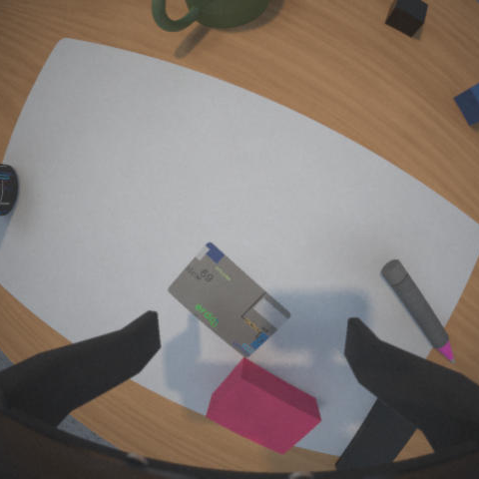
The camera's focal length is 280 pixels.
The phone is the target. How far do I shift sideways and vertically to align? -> The move is 11.8 centimetres right and 15.6 centimetres down.
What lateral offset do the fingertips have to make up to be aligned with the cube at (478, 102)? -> That's 18.5 centimetres right.
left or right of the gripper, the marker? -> I'm going with right.
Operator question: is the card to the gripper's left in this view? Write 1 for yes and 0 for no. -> 1
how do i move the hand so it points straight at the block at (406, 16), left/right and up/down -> Approximately 12.7 centimetres right and 23.9 centimetres up.
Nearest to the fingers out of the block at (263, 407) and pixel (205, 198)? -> The nearer one: the block at (263, 407).
